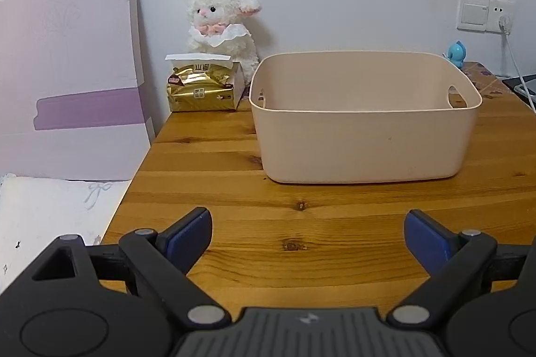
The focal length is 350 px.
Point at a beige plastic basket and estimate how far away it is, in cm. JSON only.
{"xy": [338, 117], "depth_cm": 37.9}
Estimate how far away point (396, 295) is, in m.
0.307
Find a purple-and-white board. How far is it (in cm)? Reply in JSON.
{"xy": [47, 66], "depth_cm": 69.8}
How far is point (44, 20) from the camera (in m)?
0.663
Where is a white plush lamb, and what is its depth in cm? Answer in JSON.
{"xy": [219, 4], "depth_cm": 66.0}
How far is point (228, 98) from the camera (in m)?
0.624
